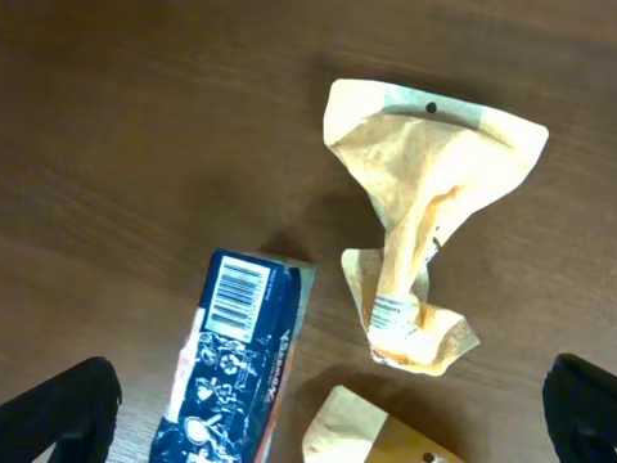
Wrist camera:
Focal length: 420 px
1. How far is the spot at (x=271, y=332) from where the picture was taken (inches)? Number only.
9.8
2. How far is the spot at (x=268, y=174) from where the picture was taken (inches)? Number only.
13.2
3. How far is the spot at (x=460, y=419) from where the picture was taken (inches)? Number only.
11.3
